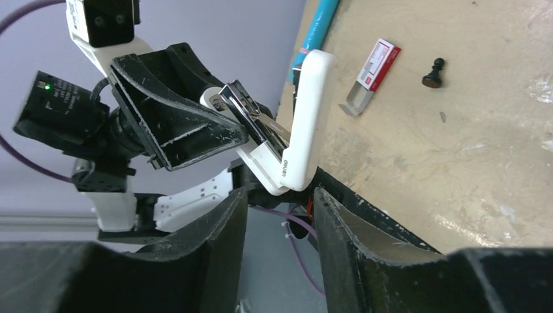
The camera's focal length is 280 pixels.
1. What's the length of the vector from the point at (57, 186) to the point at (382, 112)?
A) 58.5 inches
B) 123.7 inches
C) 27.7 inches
C) 27.7 inches
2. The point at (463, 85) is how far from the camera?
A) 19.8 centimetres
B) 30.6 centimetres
B) 30.6 centimetres
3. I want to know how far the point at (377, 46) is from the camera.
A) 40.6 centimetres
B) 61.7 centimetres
A) 40.6 centimetres
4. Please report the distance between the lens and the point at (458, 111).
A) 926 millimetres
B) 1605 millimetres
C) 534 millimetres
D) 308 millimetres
D) 308 millimetres
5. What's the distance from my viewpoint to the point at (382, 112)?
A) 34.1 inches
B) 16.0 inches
B) 16.0 inches
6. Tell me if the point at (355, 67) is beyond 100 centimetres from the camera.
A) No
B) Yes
A) No
